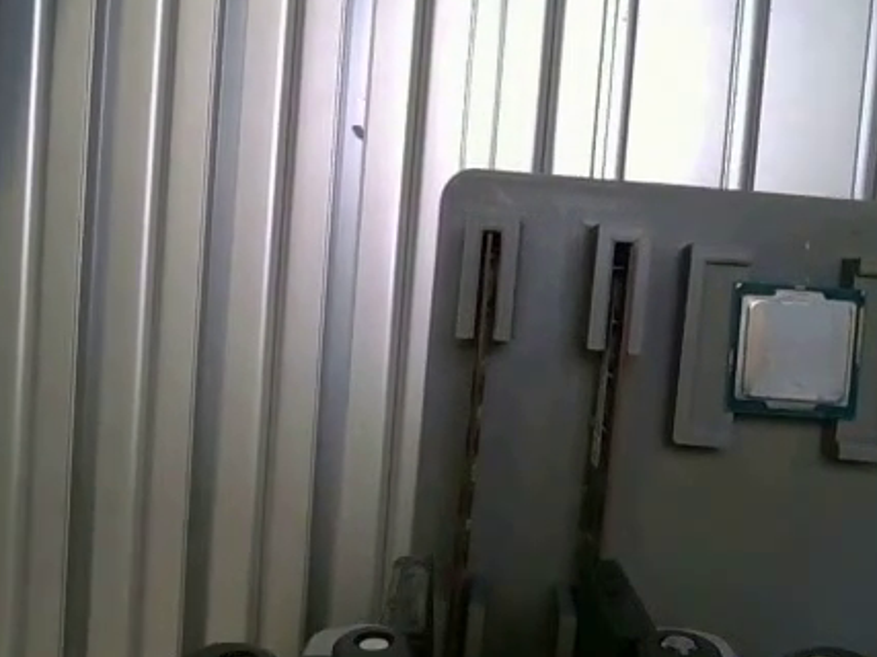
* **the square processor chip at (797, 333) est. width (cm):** 4
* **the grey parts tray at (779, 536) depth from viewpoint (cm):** 24
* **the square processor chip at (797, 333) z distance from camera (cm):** 23
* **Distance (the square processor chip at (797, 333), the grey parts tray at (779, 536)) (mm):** 63
